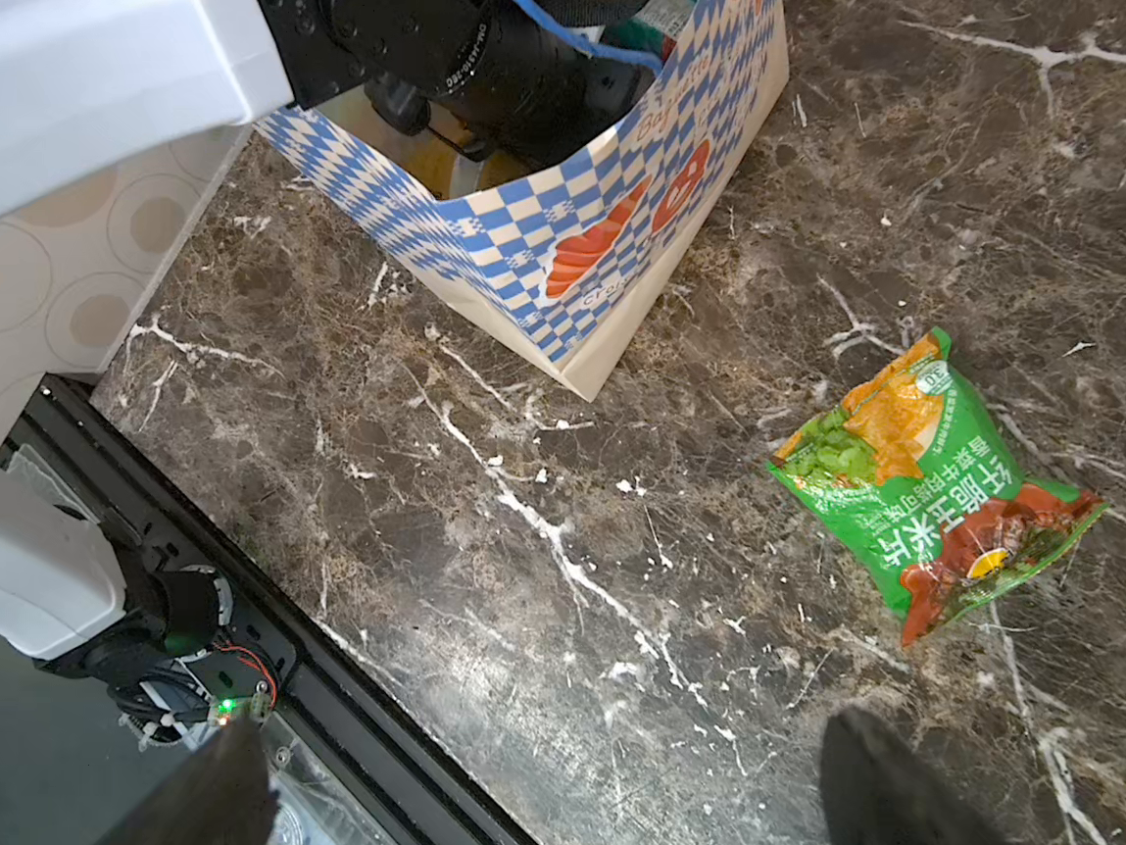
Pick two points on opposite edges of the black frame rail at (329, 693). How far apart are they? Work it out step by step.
True size: about 6.5 cm
Edge pixels: (295, 729), (357, 666)
Size in pixels = sqrt((357 - 295)^2 + (729 - 666)^2) = 88 px
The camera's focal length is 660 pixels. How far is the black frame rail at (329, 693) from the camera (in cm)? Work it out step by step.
Depth = focal length * true size / size in pixels = 660 * 6.5 / 88 = 48.8 cm
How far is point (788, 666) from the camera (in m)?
0.417
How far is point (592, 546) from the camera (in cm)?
47.1
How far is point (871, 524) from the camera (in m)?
0.385
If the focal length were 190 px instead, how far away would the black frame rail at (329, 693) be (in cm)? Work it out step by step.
Depth = focal length * true size / size in pixels = 190 * 6.5 / 88 = 14.0 cm
